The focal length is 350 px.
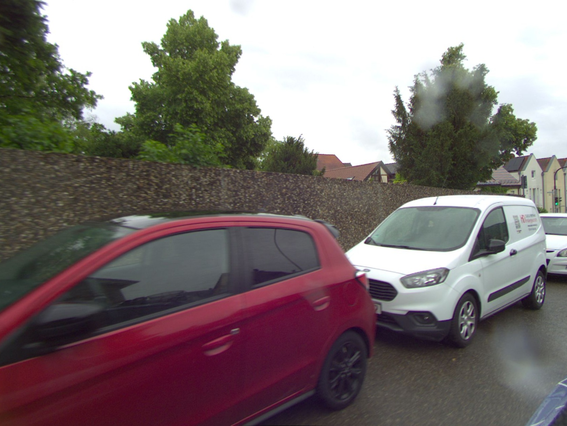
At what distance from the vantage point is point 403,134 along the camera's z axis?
55.0 ft

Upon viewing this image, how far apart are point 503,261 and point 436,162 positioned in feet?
37.8

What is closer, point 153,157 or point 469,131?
point 153,157

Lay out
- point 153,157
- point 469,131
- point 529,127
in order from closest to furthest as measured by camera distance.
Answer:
point 153,157 < point 469,131 < point 529,127

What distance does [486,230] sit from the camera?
4359 mm

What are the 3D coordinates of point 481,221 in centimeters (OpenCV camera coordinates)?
(250, 10, 441)

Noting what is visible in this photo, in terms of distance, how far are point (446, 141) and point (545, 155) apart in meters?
57.1

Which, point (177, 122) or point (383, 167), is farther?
point (383, 167)

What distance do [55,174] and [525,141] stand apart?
2449 cm

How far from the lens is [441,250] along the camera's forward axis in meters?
4.12

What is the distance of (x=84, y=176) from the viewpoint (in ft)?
17.0

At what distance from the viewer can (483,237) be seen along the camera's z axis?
14.6 feet

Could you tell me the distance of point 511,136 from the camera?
2105 centimetres

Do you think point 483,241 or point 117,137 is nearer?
point 483,241

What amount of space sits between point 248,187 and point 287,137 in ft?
83.2

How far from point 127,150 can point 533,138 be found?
23473 millimetres

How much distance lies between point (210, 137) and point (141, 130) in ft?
11.6

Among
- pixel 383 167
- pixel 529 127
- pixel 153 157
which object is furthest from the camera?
pixel 383 167

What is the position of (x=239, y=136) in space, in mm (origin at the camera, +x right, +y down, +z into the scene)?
(-2450, -4062, 19452)

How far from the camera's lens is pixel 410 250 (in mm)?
4266

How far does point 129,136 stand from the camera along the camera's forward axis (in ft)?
55.9

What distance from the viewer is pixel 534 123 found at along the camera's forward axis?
69.5 feet

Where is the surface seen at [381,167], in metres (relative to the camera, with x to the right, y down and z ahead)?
(9.95, -4.43, 35.62)
